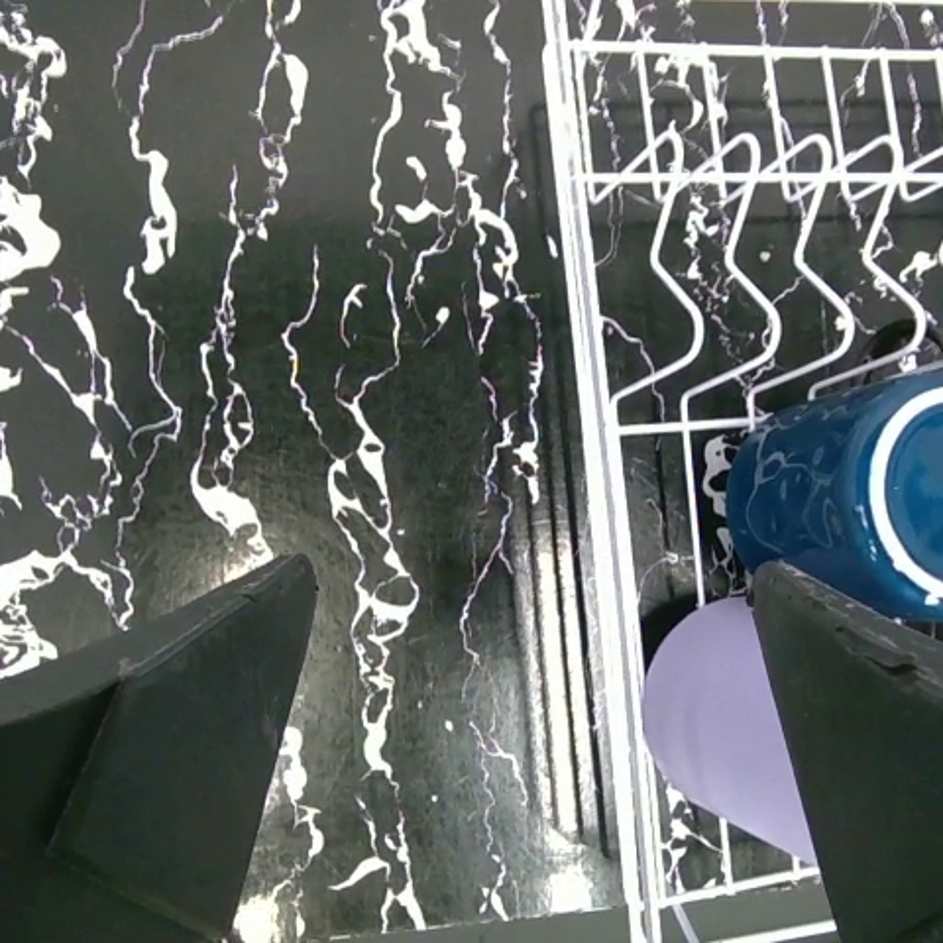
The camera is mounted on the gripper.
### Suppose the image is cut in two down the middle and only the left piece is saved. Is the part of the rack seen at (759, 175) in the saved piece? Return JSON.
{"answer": "no"}

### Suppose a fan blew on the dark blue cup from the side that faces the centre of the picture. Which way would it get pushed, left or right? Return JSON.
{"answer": "right"}

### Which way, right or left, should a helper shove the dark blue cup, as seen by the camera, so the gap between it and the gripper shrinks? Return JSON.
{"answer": "left"}

